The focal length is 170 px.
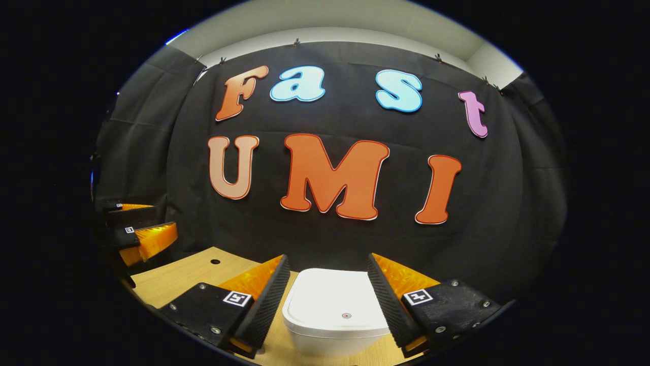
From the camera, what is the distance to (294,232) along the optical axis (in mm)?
613

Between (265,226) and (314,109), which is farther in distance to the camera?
(265,226)

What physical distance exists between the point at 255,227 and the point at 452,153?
2.845ft

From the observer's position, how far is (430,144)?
1.503ft

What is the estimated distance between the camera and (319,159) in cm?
52.5

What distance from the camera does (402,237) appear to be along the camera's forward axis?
1.807 ft

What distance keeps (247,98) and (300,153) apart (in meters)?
0.378

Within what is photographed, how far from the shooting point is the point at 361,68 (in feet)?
1.435

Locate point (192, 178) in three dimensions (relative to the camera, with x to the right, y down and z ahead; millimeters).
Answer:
(-678, -59, 611)

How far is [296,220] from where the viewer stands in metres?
0.597

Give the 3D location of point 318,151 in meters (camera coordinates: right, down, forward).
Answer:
(-0.025, -0.139, 0.520)

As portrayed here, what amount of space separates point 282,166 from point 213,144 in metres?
0.389

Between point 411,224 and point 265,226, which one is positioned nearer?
point 411,224

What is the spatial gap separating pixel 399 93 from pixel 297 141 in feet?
1.383

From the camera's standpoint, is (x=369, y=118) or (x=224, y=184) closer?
(x=369, y=118)

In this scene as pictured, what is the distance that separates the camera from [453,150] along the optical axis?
1.454 ft

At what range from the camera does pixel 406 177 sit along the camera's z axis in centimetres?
49.8

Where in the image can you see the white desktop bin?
(335,315)
